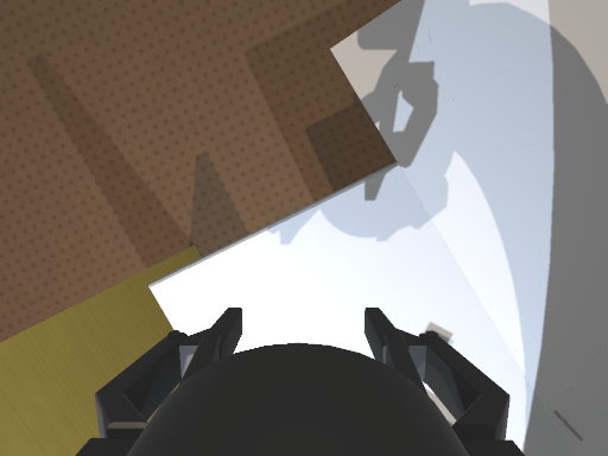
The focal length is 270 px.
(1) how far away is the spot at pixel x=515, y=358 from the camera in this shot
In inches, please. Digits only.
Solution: 9.3
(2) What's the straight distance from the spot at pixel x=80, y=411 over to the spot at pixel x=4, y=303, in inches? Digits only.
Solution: 36.8
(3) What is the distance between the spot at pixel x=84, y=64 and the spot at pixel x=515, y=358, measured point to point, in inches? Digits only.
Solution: 49.1
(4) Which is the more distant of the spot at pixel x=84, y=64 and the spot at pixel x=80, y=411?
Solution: spot at pixel x=84, y=64
